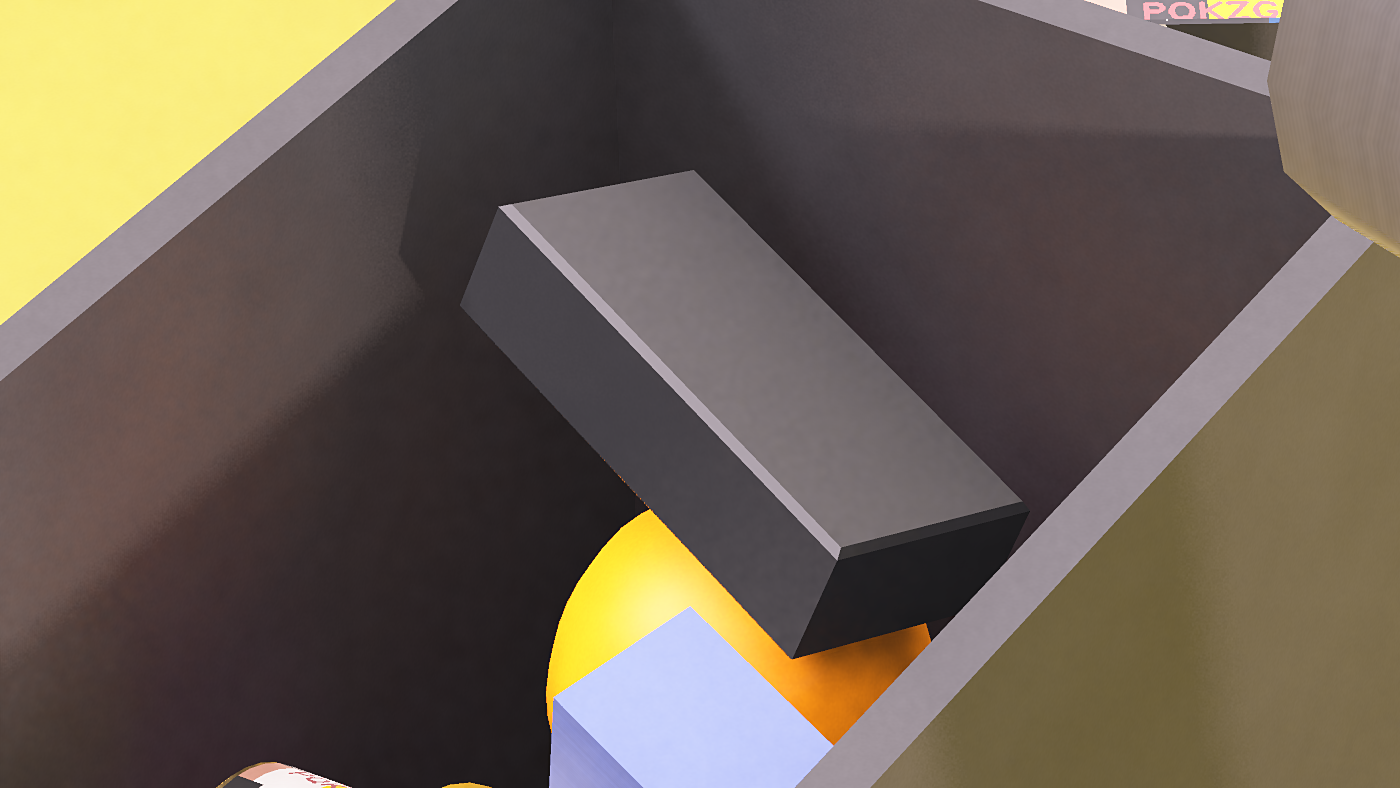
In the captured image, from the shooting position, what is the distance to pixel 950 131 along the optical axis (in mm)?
1101

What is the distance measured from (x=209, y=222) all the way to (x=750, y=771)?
162 mm

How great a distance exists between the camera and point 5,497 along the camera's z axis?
3.293 feet

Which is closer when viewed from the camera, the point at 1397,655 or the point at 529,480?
the point at 1397,655

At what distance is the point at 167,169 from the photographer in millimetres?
1422

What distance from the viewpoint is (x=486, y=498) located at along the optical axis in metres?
1.157

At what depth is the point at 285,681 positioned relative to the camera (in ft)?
3.644

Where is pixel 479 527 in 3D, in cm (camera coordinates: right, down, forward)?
(-4.6, 2.8, 115.9)

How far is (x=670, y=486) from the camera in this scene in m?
1.030

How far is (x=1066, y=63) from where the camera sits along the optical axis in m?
1.074

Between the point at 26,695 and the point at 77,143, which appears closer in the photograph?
the point at 26,695

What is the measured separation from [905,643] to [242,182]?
0.500 feet

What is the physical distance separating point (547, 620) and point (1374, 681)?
0.198m

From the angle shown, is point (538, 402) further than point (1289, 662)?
Yes

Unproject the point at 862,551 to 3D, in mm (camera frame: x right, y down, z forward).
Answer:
(29, 28, 1004)

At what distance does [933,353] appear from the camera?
1.138 meters

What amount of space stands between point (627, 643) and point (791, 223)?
0.134m
